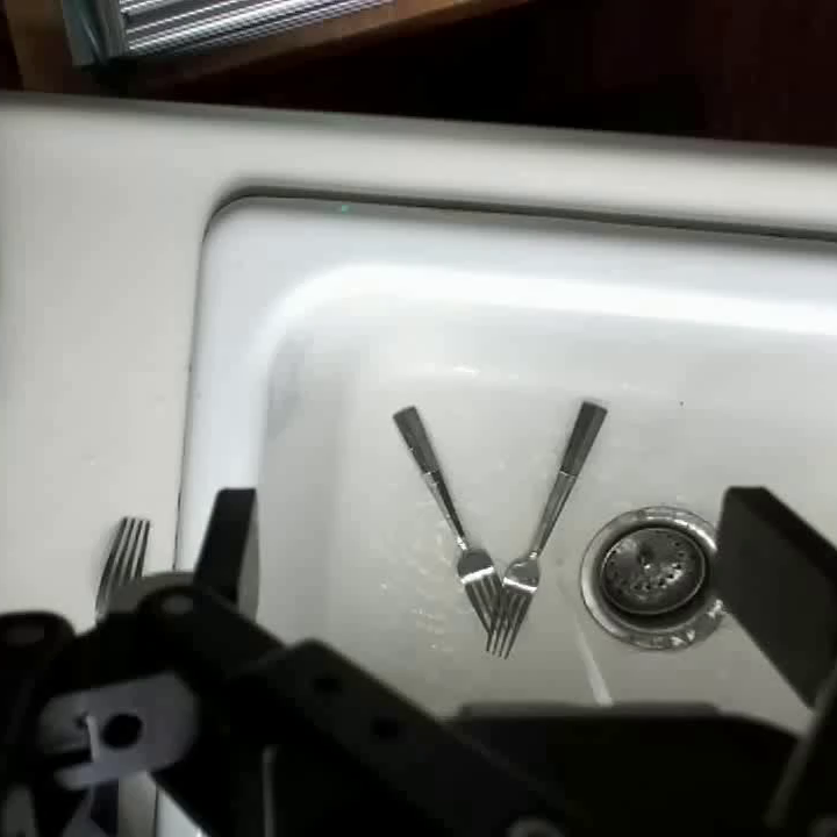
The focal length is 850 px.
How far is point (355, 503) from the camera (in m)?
0.660
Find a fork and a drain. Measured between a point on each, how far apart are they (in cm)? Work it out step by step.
Fork: at (522, 577), depth ≈ 65.3 cm
Drain: at (651, 600), depth ≈ 64.8 cm
Gap across the image ≈ 9.8 cm
Depth gap = 65.3 − 64.8 = 0.5 cm
Straight-line distance = √(gap across the image² + depth gap²) = √(9.8² + 0.5²) = 9.8 cm
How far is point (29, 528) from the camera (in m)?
0.512
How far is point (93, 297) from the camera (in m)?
0.485
